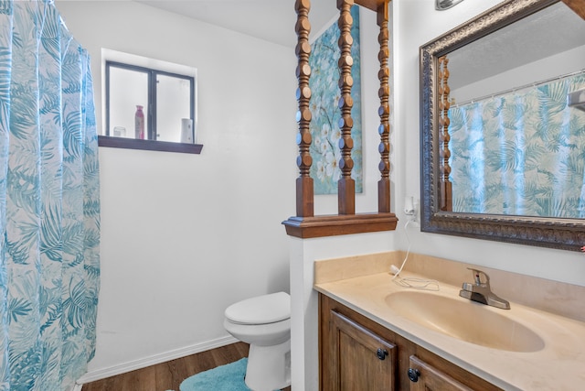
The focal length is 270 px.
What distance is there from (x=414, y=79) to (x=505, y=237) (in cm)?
78

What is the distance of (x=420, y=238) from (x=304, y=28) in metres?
1.03

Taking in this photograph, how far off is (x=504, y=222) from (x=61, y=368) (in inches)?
75.1

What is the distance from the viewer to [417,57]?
1.25 m

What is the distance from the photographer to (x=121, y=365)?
5.78 feet

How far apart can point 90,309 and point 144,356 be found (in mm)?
593

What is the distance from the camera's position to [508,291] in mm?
924

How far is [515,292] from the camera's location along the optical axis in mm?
907

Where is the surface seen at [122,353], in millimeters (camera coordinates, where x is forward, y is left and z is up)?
(1775, 1111, -1036)

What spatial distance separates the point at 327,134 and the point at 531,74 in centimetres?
120

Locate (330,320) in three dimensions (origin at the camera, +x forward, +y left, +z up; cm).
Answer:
(104, -15, -48)

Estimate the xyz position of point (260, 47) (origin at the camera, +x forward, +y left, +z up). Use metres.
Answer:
(2.23, 0.27, 1.22)

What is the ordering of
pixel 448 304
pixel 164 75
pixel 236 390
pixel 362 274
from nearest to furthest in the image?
pixel 448 304 < pixel 362 274 < pixel 236 390 < pixel 164 75

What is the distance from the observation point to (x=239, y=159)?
84.9 inches

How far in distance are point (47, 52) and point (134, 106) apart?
979 mm

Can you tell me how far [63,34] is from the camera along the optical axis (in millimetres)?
1195

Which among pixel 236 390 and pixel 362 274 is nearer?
pixel 362 274

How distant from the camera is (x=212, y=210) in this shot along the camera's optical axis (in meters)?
2.06

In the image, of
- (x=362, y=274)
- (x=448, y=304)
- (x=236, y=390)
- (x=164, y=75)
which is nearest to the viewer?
(x=448, y=304)

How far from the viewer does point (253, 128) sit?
222 cm

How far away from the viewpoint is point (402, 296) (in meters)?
1.02

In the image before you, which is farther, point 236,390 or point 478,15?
point 236,390

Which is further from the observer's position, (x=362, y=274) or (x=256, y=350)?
(x=256, y=350)
